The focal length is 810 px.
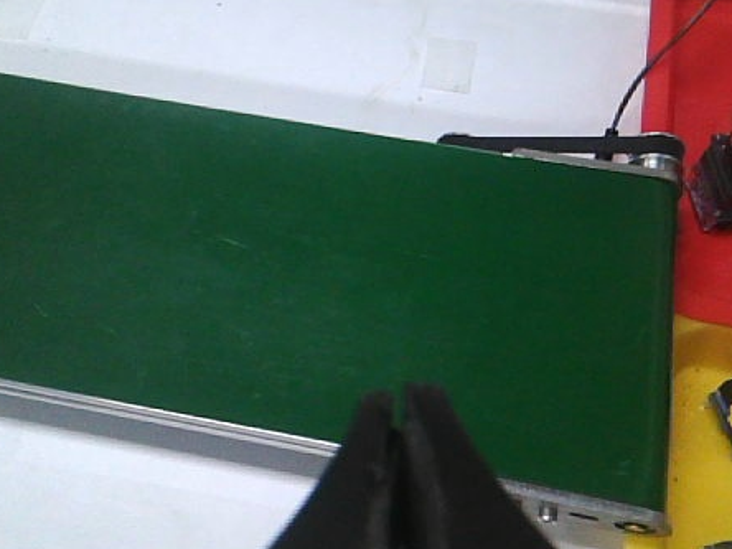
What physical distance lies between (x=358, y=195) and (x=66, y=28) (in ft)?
0.855

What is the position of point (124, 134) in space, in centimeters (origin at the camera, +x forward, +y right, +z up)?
(39.0, -11.5, 6.7)

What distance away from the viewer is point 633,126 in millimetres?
461

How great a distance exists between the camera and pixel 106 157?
15.15 inches

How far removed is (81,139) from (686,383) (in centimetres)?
31.4

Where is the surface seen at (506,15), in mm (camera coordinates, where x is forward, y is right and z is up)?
(505, 89, 164)

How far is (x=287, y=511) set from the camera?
0.383 meters

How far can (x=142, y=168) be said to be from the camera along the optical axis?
38.2 centimetres

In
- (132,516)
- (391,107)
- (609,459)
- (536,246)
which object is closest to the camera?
(609,459)

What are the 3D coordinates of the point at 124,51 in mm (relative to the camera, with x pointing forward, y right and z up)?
(502, -149, 137)

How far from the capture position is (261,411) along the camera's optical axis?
1.082 ft

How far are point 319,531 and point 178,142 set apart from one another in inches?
13.03

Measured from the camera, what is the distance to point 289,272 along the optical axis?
0.356 meters

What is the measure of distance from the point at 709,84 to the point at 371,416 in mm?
444

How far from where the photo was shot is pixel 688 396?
394 millimetres

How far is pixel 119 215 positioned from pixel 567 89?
0.882 feet

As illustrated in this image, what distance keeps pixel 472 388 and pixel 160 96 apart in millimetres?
274

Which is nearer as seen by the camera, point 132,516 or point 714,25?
point 132,516

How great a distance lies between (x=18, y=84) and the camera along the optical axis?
0.404 m

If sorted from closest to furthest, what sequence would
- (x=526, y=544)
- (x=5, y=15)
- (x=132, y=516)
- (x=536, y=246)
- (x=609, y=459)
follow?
(x=526, y=544)
(x=609, y=459)
(x=536, y=246)
(x=132, y=516)
(x=5, y=15)

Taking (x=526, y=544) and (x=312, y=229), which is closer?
(x=526, y=544)

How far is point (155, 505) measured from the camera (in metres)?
0.386
